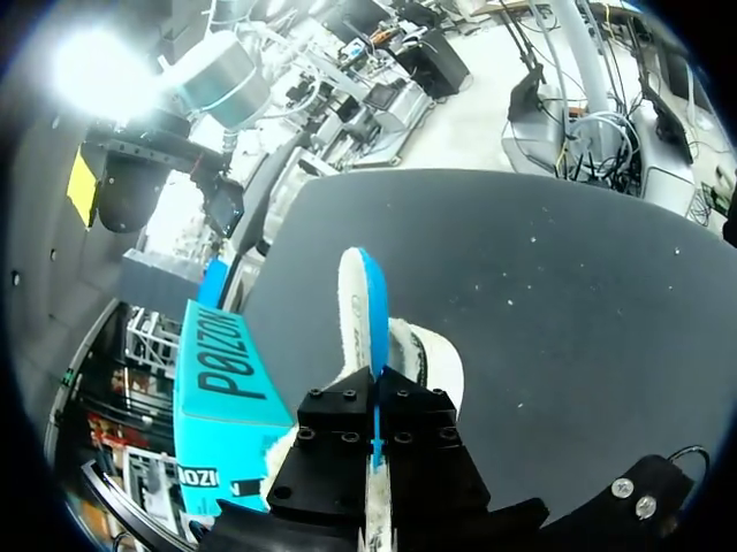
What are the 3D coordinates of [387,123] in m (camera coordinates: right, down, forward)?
(0.084, -1.229, 1.577)

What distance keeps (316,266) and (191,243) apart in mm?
5306

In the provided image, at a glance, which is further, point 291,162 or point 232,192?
point 291,162

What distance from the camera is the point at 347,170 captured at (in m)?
2.14

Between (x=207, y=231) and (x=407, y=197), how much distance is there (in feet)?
17.45

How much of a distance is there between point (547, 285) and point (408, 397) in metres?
0.12

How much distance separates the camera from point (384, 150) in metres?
1.68

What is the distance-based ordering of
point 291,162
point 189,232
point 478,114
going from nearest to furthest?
point 291,162 → point 478,114 → point 189,232

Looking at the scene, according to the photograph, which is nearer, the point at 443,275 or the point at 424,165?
the point at 443,275

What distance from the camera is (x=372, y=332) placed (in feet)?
0.36

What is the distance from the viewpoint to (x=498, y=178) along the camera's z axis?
0.19 meters

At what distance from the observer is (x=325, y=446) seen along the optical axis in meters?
0.06

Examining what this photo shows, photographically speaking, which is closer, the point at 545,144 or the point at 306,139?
the point at 545,144

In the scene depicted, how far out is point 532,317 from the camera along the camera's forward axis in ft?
0.46

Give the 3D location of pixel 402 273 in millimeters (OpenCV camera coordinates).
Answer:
(25, -10, 236)

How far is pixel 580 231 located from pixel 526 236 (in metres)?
0.05

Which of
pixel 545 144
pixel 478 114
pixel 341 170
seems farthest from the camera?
pixel 341 170

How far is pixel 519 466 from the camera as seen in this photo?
0.342 feet

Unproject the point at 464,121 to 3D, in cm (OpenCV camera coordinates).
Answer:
(59.5, -109.9, 130.1)

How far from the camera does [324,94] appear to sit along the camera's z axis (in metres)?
3.04

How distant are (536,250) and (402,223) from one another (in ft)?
0.48

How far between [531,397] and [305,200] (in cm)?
53.9

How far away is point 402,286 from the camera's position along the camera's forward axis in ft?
0.76
